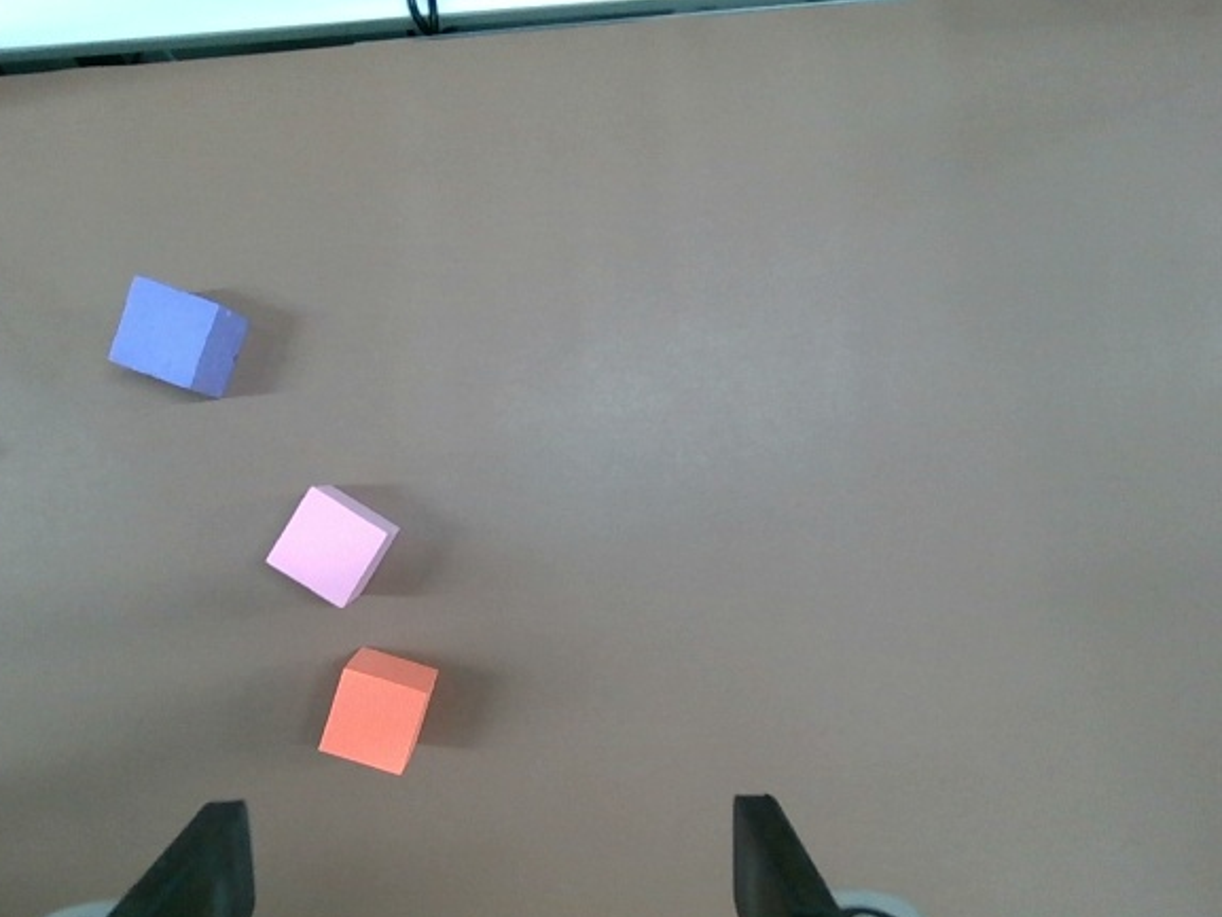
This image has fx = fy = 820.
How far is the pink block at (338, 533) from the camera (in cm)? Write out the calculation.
Physical size ≈ 6.4 cm
Edge pixels: (307, 586), (358, 502)
Size in the image = √((358 - 307)² + (586 - 502)²) = 98 px
Distance from the camera = focal length × physical size / size in the image = 820 × 6.4 / 98 = 53.6 cm
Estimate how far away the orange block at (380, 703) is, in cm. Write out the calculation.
Physical size ≈ 7.6 cm
Edge pixels: (361, 763), (395, 657)
Size in the image = √((395 - 361)² + (763 - 657)²) = 111 px
Distance from the camera = focal length × physical size / size in the image = 820 × 7.6 / 111 = 56.1 cm
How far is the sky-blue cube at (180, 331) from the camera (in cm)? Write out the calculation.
Physical size ≈ 5.9 cm
Edge pixels: (164, 379), (193, 295)
Size in the image = √((193 - 164)² + (379 - 295)²) = 89 px
Distance from the camera = focal length × physical size / size in the image = 820 × 5.9 / 89 = 54.4 cm
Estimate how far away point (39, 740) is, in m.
0.605
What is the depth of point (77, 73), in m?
0.587
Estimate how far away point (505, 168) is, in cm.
59.5
